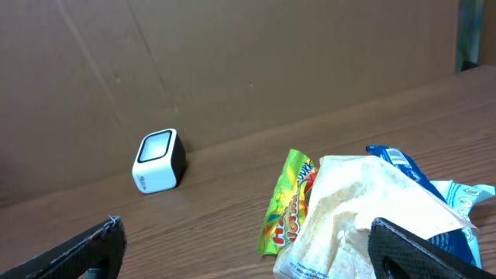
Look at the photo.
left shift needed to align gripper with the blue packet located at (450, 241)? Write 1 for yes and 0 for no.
0
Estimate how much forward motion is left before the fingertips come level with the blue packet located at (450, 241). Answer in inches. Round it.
approx. 3 in
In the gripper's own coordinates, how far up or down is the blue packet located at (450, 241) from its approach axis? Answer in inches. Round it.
down 3 in
